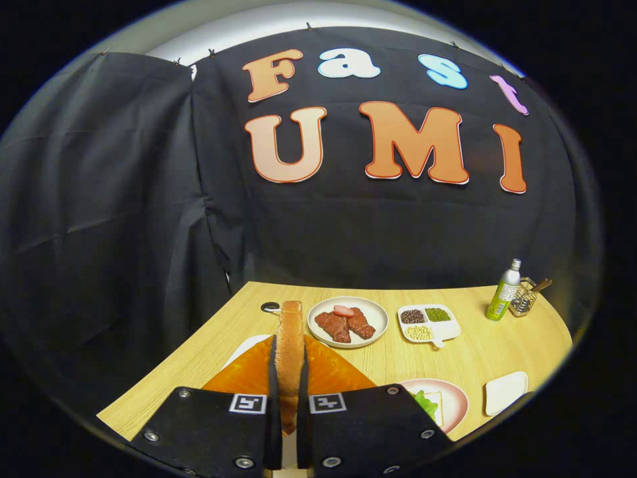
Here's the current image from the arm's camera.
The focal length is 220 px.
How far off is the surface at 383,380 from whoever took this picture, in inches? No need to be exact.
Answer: Roughly 13 in.
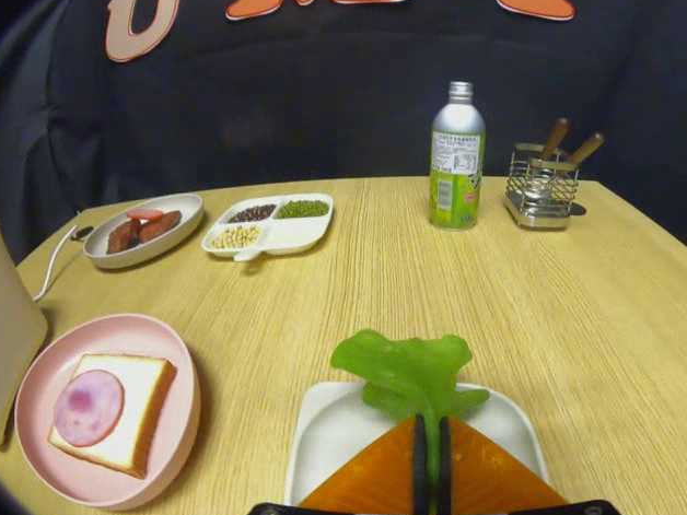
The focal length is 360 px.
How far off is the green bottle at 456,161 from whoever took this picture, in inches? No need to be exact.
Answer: Roughly 16 in.
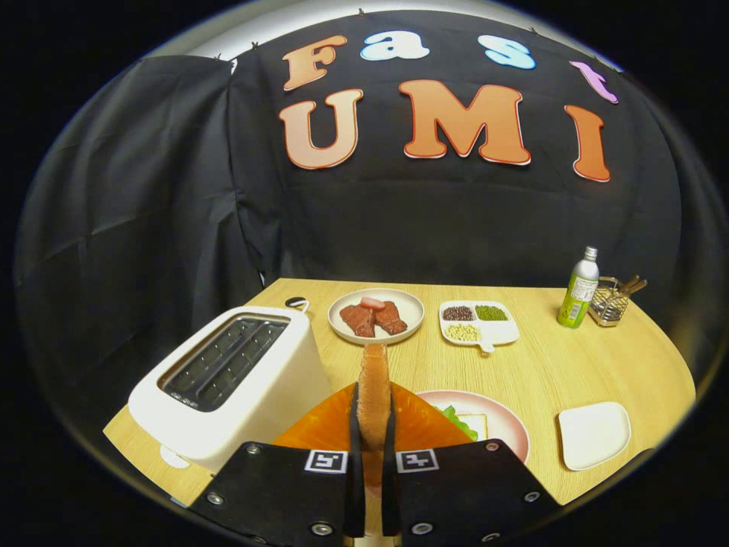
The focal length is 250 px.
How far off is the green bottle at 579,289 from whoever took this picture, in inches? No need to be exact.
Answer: Roughly 15 in.
